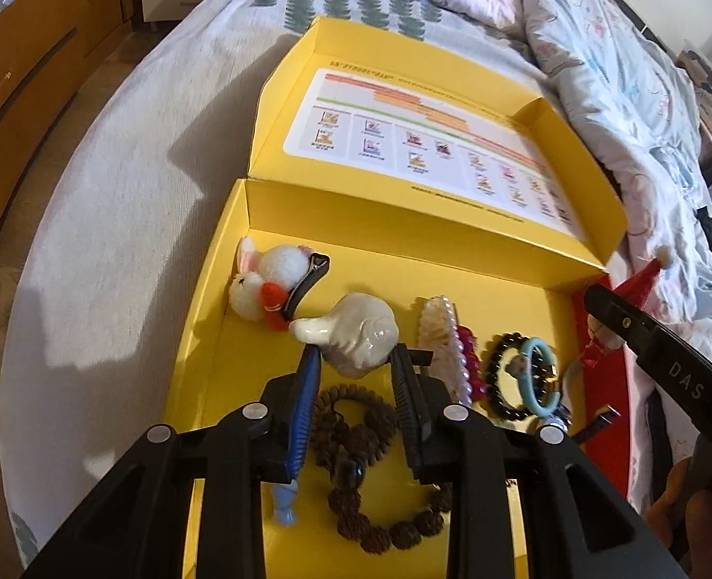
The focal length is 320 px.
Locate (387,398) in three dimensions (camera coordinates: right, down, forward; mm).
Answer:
(21, 71, 201)

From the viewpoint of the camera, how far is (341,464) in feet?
0.515

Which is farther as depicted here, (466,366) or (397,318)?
(397,318)

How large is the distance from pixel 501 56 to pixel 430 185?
470 millimetres

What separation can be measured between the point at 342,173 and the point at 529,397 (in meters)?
0.206

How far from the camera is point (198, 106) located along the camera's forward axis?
24.0cm

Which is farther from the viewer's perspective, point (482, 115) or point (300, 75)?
point (482, 115)

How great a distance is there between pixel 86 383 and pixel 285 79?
26.4 cm

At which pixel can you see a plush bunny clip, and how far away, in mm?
[266,281], 179 mm

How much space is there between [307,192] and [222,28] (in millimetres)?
340

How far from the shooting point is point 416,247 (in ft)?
0.777

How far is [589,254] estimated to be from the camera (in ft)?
0.794

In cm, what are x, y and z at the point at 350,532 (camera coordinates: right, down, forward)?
(-0.3, 14.1, 14.8)

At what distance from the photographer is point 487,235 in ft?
0.718

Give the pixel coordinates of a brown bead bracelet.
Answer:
(380, 531)

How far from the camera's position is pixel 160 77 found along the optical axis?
0.254 metres

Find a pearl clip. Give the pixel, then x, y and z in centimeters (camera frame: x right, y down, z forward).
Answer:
(445, 344), at (5.8, 3.5, 19.9)

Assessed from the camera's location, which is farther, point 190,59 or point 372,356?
point 190,59

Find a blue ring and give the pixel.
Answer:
(539, 375)

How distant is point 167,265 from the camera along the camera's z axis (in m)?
0.189

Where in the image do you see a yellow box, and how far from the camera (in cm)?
(479, 292), 25.4 cm

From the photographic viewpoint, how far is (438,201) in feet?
0.700

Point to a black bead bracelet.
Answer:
(492, 373)
